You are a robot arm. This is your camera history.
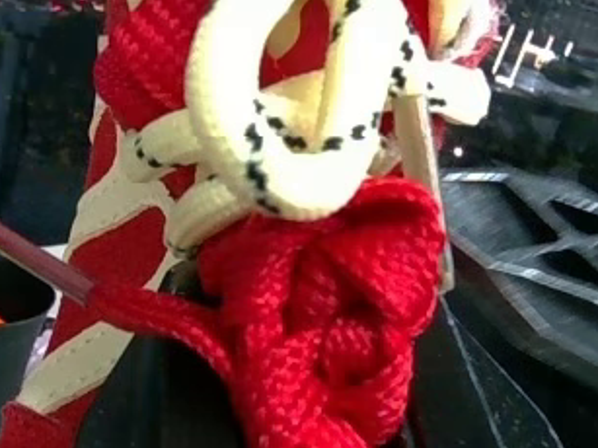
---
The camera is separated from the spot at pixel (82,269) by 3.7 inches.
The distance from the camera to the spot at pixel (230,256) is 2.7 inches.
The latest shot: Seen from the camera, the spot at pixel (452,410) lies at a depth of 2.6 inches.
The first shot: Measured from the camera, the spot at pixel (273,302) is 2.5 inches away.
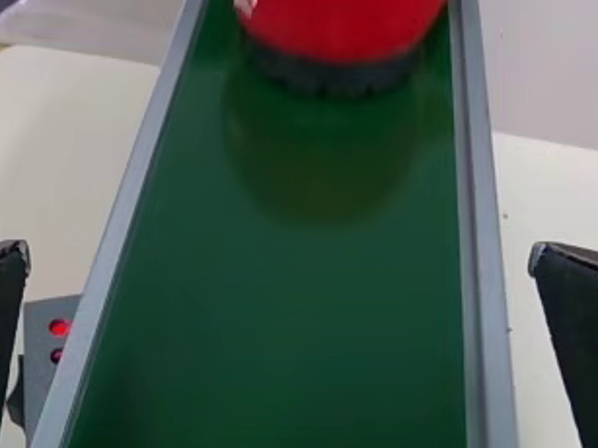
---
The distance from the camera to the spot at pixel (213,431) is 4.9 inches.
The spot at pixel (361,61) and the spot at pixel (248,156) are 1.2 inches apart.
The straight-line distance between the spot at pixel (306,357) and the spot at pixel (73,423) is 1.6 inches.
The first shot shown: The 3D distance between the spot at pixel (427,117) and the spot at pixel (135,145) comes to 1.2 inches.
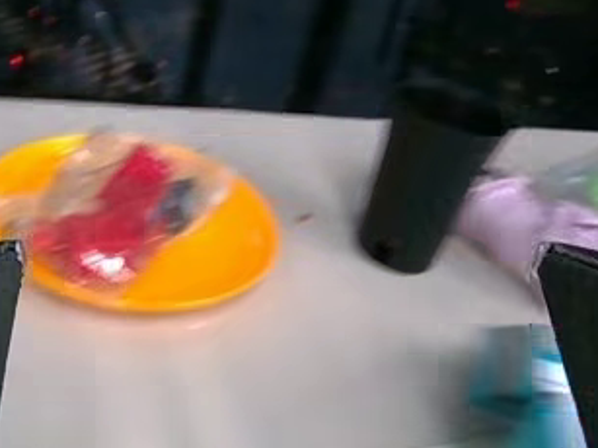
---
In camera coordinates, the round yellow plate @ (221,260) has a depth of 17.4 inches.
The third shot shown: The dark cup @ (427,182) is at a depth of 18.4 inches.
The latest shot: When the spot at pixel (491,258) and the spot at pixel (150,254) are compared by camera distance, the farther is the spot at pixel (491,258).
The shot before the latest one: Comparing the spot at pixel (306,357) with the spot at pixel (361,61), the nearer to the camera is the spot at pixel (306,357).
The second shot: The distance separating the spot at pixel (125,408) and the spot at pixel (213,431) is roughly 0.6 inches.
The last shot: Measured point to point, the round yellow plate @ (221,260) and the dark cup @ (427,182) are 5.1 inches apart.
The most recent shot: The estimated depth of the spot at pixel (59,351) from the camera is 14.4 inches.
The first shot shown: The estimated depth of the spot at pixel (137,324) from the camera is 2.7 inches.
